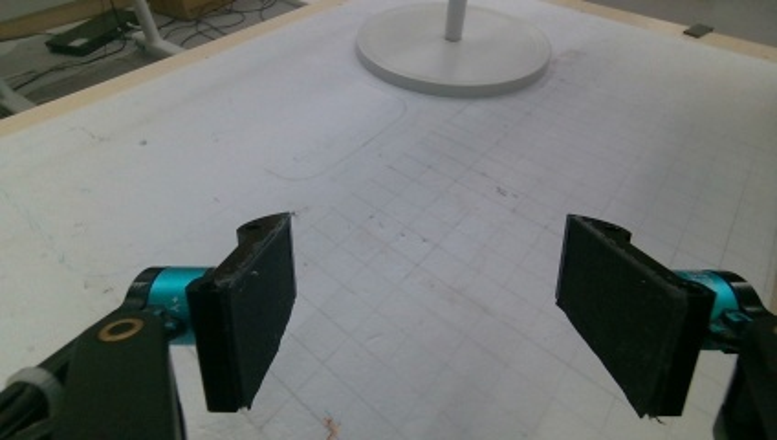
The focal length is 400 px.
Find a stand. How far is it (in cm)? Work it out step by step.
Position in the image: (453, 55)
Opposite edges: (356, 48), (550, 48)
Size in the image = 550 - 356 = 194 px
True size ≈ 20.4 cm
Depth = focal length · true size / size in the image = 400 · 20.4 / 194 = 42.1 cm
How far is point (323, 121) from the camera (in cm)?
34.1
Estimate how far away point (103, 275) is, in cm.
23.2
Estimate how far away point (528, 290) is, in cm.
22.9
